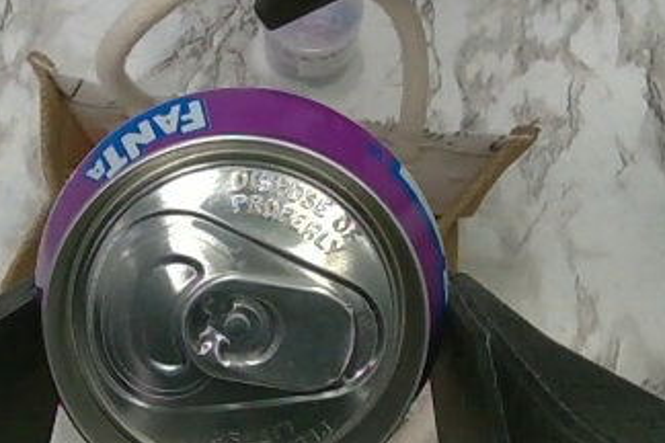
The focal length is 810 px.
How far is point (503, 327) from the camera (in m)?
0.110
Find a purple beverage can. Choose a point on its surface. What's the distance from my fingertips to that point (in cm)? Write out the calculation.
Where the fingertips would meet: at (247, 291), depth ≈ 14.9 cm
Purple beverage can: at (245, 271), depth ≈ 11.4 cm
Ahead = object depth − fingertip depth = 11.4 − 14.9 = -3.5 cm
Right of the fingertips ≈ 0.1 cm
Down from the fingertips ≈ -0.7 cm
Straight-line distance = √(ahead² + right² + down²) = √((-3.5)² + 0.1² + (-0.7)²) = 3.6 cm
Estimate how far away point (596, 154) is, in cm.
50.3
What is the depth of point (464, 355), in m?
0.109
